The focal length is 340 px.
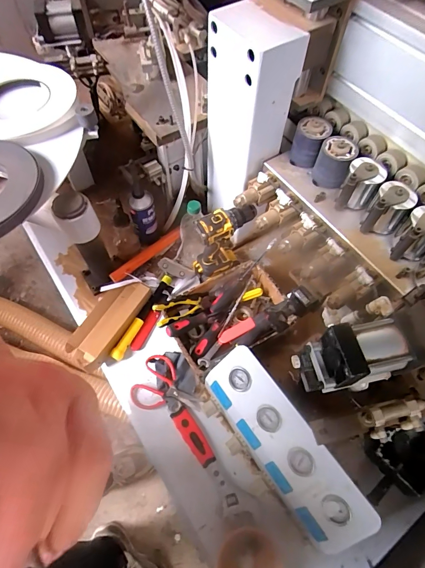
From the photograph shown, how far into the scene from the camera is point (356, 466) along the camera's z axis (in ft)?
2.375

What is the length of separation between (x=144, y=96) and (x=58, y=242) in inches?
17.94

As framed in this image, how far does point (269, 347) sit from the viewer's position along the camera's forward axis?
0.830 meters

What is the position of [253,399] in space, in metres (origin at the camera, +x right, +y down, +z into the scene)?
(0.079, 0.223, 0.653)

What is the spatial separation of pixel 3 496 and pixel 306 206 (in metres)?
0.656

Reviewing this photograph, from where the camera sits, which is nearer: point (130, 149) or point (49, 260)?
point (49, 260)

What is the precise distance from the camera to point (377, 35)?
20.88 inches

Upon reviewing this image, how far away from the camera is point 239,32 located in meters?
0.536

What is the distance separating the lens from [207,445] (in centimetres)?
72.7

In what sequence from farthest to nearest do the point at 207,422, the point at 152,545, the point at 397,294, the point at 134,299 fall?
1. the point at 152,545
2. the point at 134,299
3. the point at 207,422
4. the point at 397,294

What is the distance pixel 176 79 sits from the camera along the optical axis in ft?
2.380

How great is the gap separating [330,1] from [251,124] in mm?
227

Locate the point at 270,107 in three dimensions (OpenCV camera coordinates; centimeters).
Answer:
(10.9, -33.0, 63.6)

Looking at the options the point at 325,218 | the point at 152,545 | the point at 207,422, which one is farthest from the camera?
the point at 152,545

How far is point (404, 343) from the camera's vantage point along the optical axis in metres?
0.462

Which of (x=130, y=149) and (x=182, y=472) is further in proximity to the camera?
(x=130, y=149)

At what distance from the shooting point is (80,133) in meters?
0.730

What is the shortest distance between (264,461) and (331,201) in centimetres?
52.4

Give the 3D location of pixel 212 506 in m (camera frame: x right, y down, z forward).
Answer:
(0.001, 0.444, 0.677)

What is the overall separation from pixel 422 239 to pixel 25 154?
2.492ft

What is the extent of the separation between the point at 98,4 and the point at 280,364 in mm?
1046

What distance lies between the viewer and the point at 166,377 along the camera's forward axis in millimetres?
794

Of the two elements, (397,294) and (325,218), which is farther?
(325,218)
